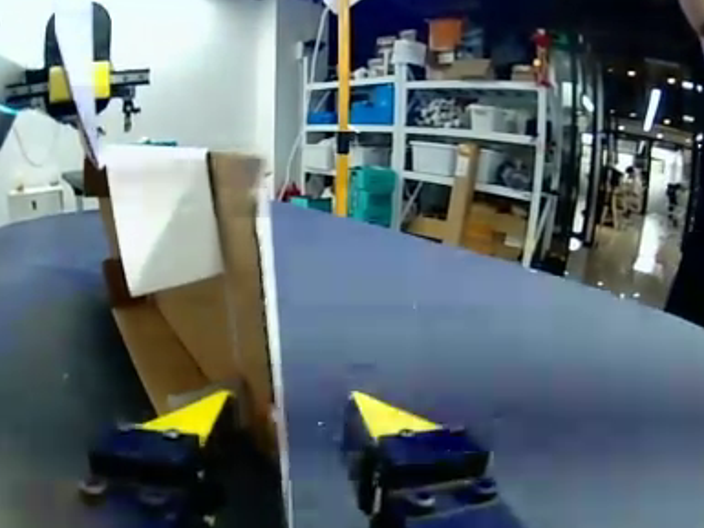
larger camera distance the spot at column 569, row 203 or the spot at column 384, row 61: The spot at column 384, row 61.
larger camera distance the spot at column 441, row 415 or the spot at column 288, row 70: The spot at column 288, row 70.
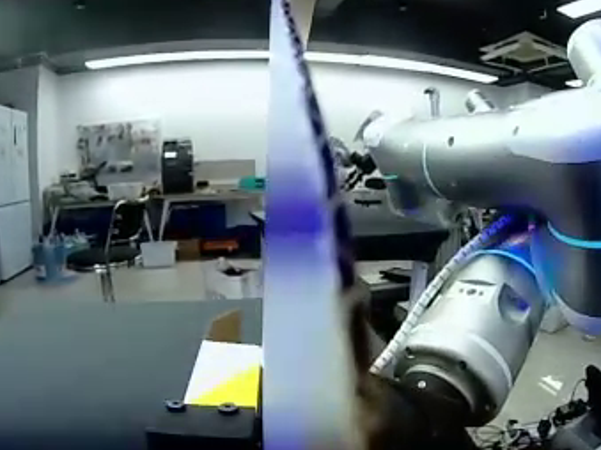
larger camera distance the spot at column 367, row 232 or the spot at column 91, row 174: The spot at column 91, row 174.
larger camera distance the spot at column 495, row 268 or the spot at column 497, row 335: The spot at column 495, row 268.
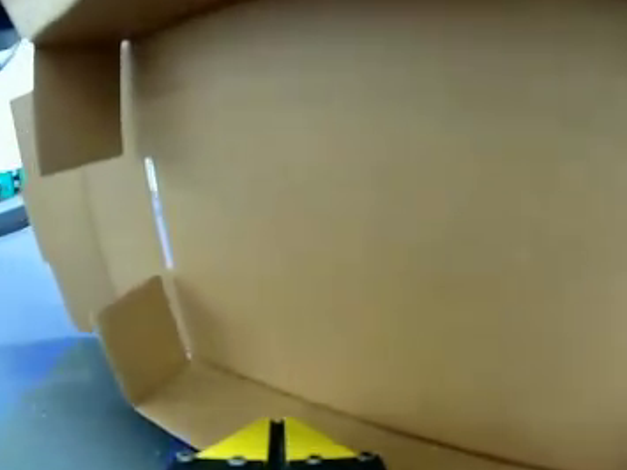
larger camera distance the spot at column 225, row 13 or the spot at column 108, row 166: The spot at column 108, row 166.
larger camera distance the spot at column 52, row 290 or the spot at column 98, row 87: The spot at column 52, row 290.
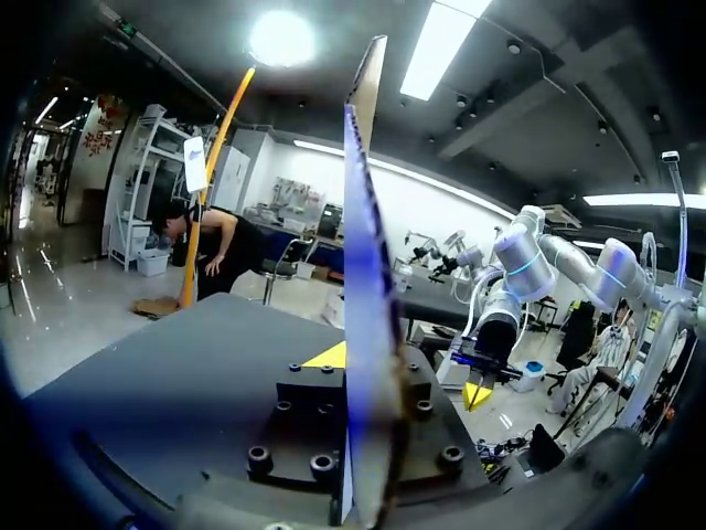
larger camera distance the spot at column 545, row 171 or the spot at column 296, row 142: The spot at column 296, row 142.
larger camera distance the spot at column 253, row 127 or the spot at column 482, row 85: The spot at column 253, row 127.
